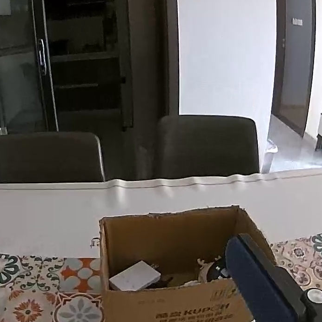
I want to know how far the patterned table runner at (65,313) is from the camera. No need to be exact. Answer in a sentence.
That's 422 millimetres.
I want to know how far the small white box at (135,276) is from the camera. No need to be exact. Answer in a sentence.
That's 446 millimetres.
I want to know how far the open cardboard box at (172,309) is from the camera. No need to be exact. Answer in a sentence.
That's 339 millimetres.
I want to know how far the surface at (283,17) is from the camera. No need to be exact. Answer in a sentence.
That's 3293 millimetres.
I want to know how far the surface at (161,97) is from the camera. No need to be exact. Answer in a sentence.
That's 1725 millimetres.
I want to know how far the surface at (247,9) is from the camera. No need to be exact. Answer in a sentence.
That's 1394 millimetres.
From this vantage point, how far off is the surface at (9,26)? No need to be exact. Answer in a sentence.
That's 1355 millimetres.
Can you tell if the surface at (12,185) is more than 400 millimetres away from the camera?
yep
